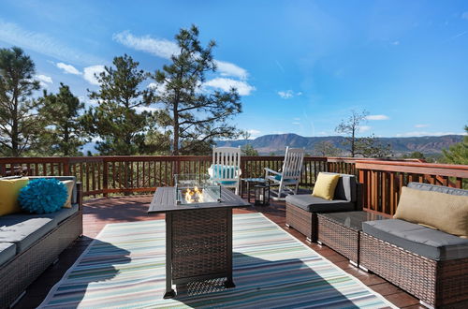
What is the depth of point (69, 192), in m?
2.697
